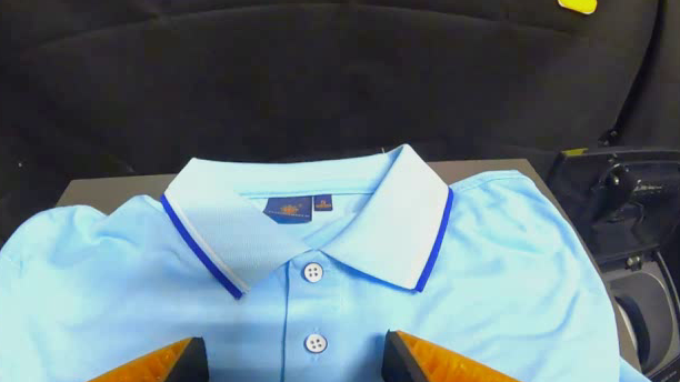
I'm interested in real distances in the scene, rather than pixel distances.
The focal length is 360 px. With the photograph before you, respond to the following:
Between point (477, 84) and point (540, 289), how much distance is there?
645mm

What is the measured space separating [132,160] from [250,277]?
2.017 ft

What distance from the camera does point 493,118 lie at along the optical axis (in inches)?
30.18

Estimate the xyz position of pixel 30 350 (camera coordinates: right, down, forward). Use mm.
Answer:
(-145, 89, 110)

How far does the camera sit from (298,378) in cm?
13.0

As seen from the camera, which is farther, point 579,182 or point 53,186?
point 53,186

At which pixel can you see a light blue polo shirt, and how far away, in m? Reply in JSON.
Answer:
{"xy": [297, 315], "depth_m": 0.151}

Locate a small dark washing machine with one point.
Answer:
(649, 303)

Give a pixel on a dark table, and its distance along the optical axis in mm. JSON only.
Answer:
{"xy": [110, 190], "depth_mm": 242}

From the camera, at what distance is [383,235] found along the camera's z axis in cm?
17.9

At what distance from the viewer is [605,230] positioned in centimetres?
34.4

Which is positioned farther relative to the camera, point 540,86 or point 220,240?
point 540,86

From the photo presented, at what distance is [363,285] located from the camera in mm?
163

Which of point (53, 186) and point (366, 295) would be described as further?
point (53, 186)

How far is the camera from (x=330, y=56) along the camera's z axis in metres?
0.598

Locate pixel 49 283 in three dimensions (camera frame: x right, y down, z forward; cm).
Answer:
(-15.3, 5.7, 14.3)

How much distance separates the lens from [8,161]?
1.773 feet

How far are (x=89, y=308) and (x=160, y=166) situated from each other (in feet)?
1.939

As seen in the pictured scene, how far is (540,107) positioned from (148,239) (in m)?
0.881

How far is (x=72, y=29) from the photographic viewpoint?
41.9cm
